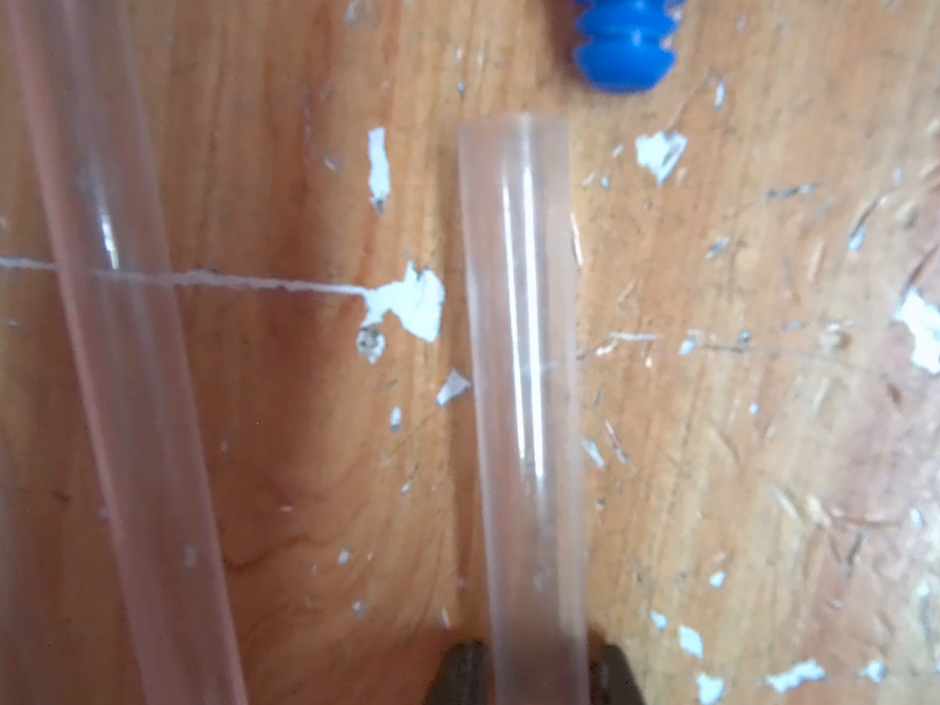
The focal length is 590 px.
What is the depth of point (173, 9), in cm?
9.1
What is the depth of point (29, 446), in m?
0.10
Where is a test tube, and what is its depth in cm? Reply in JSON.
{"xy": [502, 216], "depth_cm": 8.4}
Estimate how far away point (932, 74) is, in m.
0.08
